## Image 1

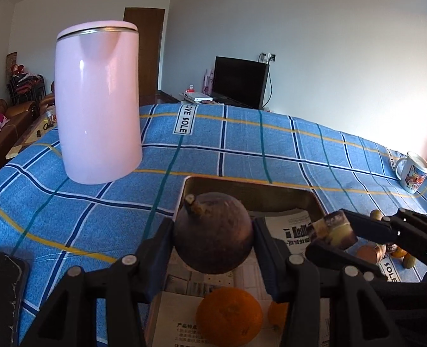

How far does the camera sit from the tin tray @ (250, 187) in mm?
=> The scene depth at the tin tray @ (250, 187) is 208 millimetres.
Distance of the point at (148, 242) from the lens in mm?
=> In camera coordinates, the point at (148, 242) has a depth of 90 millimetres.
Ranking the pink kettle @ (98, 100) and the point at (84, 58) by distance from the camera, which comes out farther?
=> In terms of distance to the camera, between the pink kettle @ (98, 100) and the point at (84, 58) the larger belongs to the pink kettle @ (98, 100).
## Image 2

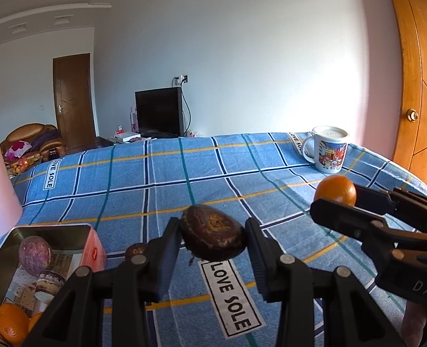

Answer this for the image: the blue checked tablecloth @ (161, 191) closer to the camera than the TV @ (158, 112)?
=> yes
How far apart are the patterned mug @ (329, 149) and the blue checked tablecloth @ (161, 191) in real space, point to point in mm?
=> The actual distance between the patterned mug @ (329, 149) and the blue checked tablecloth @ (161, 191) is close to 370 millimetres.
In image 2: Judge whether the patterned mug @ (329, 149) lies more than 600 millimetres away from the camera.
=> no
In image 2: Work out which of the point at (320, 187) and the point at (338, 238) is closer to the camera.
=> Of the point at (320, 187) and the point at (338, 238), nearest the camera position is the point at (320, 187).
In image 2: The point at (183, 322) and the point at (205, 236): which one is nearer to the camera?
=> Of the two, the point at (183, 322) and the point at (205, 236), the one nearest the camera is the point at (205, 236).
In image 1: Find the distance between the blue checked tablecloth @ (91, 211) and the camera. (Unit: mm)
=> The depth of the blue checked tablecloth @ (91, 211) is 192 millimetres.
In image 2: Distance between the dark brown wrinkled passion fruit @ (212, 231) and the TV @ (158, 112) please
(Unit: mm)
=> Going straight from the dark brown wrinkled passion fruit @ (212, 231) to the TV @ (158, 112) covers 1842 millimetres.
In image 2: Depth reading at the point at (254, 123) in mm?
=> The estimated depth of the point at (254, 123) from the camera is 1350 millimetres.
